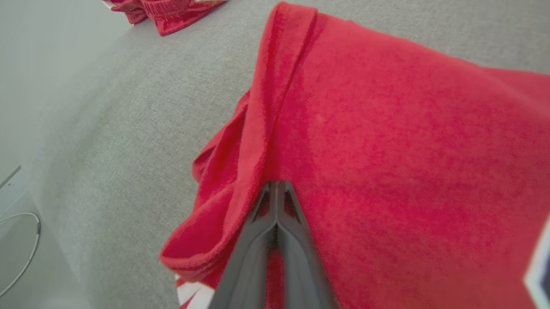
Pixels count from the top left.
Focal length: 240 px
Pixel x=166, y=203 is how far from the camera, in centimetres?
14.0

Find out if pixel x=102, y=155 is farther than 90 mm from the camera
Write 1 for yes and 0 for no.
1

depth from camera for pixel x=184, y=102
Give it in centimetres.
19.8

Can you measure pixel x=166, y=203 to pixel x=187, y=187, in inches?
0.6

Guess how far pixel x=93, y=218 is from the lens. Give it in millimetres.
160

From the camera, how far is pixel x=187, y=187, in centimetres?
14.1

